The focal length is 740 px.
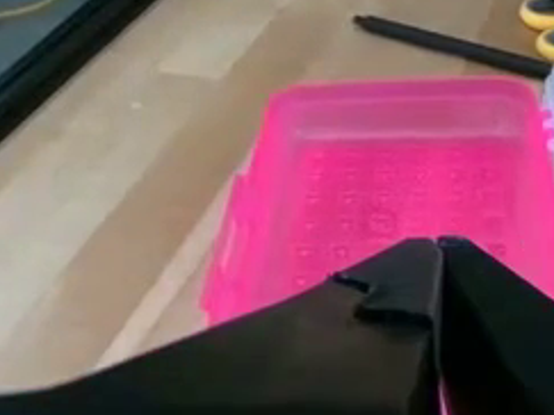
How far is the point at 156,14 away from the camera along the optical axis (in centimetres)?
53.6

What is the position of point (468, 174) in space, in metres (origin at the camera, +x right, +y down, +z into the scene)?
(0.095, -0.016, 0.357)

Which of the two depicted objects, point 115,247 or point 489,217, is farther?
point 115,247

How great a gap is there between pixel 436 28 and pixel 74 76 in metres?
0.237

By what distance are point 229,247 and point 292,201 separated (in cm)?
5.5

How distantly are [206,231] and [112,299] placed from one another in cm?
5.4

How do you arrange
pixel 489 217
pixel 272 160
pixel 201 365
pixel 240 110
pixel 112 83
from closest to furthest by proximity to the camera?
pixel 201 365
pixel 489 217
pixel 272 160
pixel 240 110
pixel 112 83

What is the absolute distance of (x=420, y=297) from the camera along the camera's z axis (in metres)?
0.083

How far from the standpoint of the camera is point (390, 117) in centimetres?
38.0

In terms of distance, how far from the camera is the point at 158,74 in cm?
47.5

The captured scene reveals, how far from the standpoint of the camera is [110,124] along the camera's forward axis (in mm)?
441

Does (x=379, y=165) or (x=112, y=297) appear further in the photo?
(x=379, y=165)

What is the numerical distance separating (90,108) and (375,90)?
18.1 cm

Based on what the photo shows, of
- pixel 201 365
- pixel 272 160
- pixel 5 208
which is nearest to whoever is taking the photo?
pixel 201 365

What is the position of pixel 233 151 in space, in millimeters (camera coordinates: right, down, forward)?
(-23, -31, 406)

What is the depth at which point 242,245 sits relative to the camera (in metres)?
0.322

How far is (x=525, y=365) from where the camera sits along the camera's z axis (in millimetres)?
68

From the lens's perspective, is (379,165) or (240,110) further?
(240,110)

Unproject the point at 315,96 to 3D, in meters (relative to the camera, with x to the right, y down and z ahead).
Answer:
(0.021, -0.058, 0.380)

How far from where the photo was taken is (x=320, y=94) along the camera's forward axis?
380mm

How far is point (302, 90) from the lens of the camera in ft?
1.256

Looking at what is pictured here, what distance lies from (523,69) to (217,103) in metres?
0.181

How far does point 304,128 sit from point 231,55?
0.394ft
